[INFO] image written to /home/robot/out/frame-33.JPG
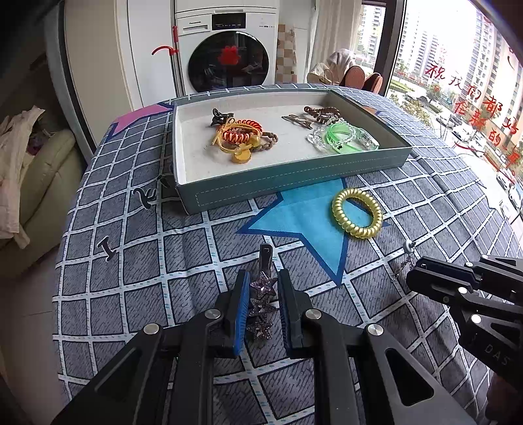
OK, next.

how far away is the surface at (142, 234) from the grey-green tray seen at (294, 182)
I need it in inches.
5.7 in
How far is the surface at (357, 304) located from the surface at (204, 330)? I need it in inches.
4.3 in
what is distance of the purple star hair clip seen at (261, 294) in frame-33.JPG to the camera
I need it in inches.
5.0 in
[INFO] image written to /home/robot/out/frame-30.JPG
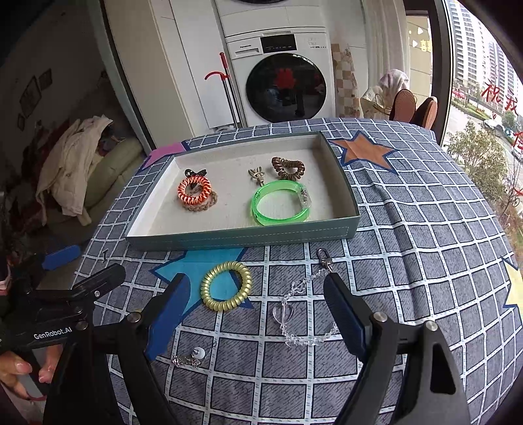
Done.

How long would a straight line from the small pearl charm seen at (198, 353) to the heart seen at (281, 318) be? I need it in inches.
3.3 in
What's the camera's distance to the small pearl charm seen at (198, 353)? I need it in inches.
5.9 in
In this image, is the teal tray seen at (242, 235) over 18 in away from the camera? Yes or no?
No
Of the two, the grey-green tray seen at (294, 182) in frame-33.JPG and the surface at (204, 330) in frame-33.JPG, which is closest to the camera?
The surface at (204, 330) in frame-33.JPG
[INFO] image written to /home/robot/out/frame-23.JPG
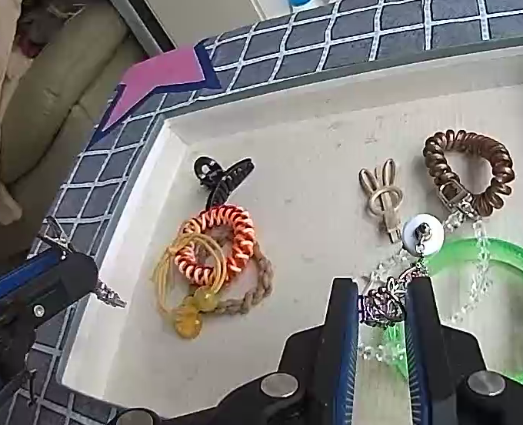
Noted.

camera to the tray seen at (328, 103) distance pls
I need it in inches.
11.8 in
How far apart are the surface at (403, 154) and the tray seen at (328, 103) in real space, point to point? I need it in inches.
2.7 in
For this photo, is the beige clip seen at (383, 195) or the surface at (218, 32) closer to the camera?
The beige clip seen at (383, 195)
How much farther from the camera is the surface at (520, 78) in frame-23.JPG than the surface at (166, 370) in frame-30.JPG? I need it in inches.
3.8 in
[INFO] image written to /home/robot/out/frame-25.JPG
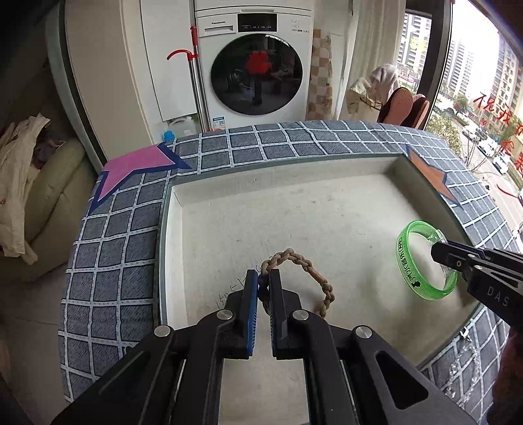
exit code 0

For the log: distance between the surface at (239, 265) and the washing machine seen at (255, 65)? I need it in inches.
41.4 in
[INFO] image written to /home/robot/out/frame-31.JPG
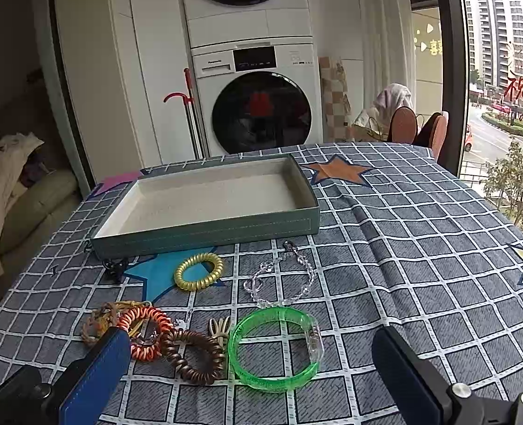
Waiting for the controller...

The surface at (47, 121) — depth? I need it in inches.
41.8 in
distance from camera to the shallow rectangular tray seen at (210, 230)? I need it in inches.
12.8 in
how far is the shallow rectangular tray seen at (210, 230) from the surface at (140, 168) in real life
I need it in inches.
38.9 in
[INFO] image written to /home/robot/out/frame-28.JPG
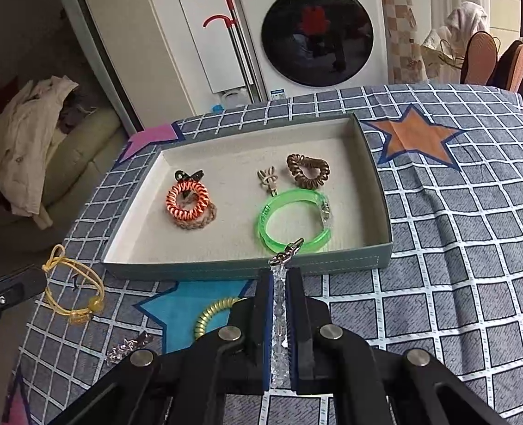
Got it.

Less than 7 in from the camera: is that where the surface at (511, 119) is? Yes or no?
No
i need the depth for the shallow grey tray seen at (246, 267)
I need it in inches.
9.3 in
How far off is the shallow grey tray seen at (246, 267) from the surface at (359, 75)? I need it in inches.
48.5 in
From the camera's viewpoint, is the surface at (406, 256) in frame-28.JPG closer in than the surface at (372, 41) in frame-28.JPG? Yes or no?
Yes
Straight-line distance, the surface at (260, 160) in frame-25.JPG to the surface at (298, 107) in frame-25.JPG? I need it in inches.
41.0 in
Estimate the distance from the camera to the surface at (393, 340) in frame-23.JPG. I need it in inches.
7.4 in
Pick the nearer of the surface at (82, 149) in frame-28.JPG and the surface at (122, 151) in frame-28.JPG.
The surface at (122, 151) in frame-28.JPG
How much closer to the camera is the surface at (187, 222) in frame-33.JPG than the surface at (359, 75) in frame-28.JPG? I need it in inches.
39.0 in
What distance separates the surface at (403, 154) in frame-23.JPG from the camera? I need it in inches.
10.1 in
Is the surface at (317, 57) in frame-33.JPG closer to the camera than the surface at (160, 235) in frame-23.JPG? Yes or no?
No
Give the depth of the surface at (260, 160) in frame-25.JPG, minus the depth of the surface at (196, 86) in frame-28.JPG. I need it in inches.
-34.5 in
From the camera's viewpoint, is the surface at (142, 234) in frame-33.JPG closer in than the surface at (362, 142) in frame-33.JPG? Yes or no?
Yes
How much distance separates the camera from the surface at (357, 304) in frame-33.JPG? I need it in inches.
5.0 in
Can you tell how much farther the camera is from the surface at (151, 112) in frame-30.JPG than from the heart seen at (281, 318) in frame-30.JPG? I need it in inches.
27.8 in
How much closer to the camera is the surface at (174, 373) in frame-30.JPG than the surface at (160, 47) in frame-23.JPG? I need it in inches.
39.8 in
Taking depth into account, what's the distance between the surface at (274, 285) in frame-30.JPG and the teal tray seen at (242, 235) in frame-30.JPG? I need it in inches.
2.4 in
